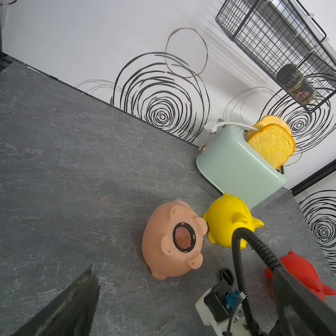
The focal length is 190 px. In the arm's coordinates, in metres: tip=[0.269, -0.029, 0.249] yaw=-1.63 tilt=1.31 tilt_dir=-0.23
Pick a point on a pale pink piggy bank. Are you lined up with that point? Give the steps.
Pale pink piggy bank: at (167, 241)
Going straight down, the gripper lands at: (81, 334)
Offset right in the image: about 0.065 m
Offset up in the image: about 0.096 m
Image right, in the arm's axes = (cos(yaw), sin(yaw)) = (cos(-1.63), sin(-1.63)) = (-0.059, -0.998)
Image up, in the arm's axes = (-sin(yaw), cos(yaw)) = (0.998, -0.059)
Move = offset right * image right + offset up * image up = 0.065 * (-0.059, -0.998) + 0.096 * (0.998, -0.059) = (0.092, -0.071) m
Goal = tip + move = (0.269, -0.029) + (0.092, -0.071) = (0.361, -0.100) m
Distance to move = sqrt(0.092^2 + (-0.071)^2) = 0.116 m
Lined up (within 0.02 m)? 0.116 >= 0.02, so no
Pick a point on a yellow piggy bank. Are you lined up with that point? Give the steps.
Yellow piggy bank: at (230, 221)
Going straight down, the gripper lands at: (81, 334)
Offset right in the image: about 0.222 m
Offset up in the image: about 0.181 m
Image right, in the arm's axes = (cos(yaw), sin(yaw)) = (cos(-1.63), sin(-1.63)) = (-0.059, -0.998)
Image up, in the arm's axes = (-sin(yaw), cos(yaw)) = (0.998, -0.059)
Move = offset right * image right + offset up * image up = 0.222 * (-0.059, -0.998) + 0.181 * (0.998, -0.059) = (0.168, -0.232) m
Goal = tip + move = (0.269, -0.029) + (0.168, -0.232) = (0.437, -0.261) m
Distance to move = sqrt(0.168^2 + (-0.232)^2) = 0.286 m
Lined up (within 0.02 m)? 0.286 >= 0.02, so no
